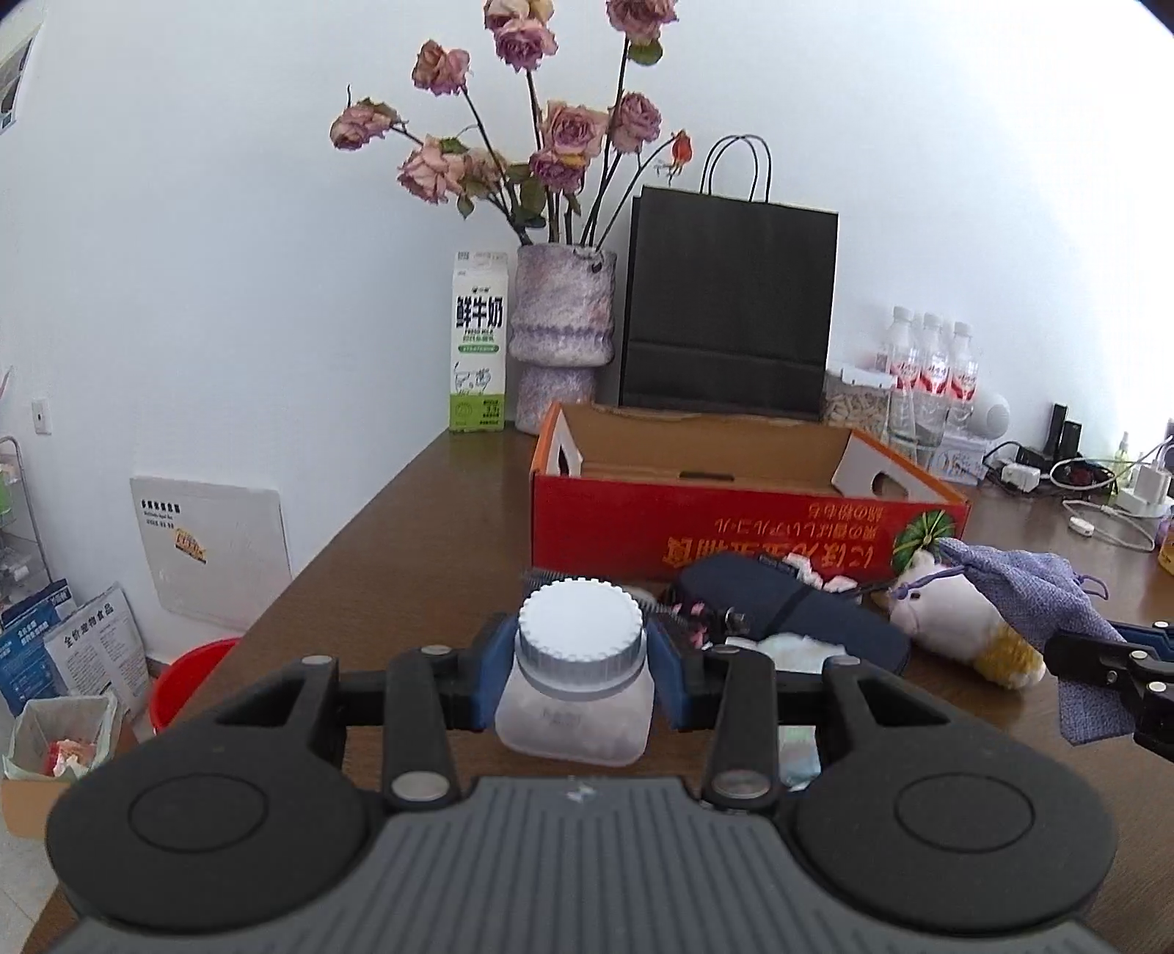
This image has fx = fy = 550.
Does the width of the large white lid at (x=580, y=630) exceed 0.59 inches? (Y/N)
Answer:
Y
Which sits in front relative to the camera, the milk carton at (x=483, y=273) or the box at (x=633, y=494)?
Answer:
The box
I want to know how far the box at (x=633, y=494) is from the large white lid at (x=580, y=630).
Answer:
Around 7.7 inches
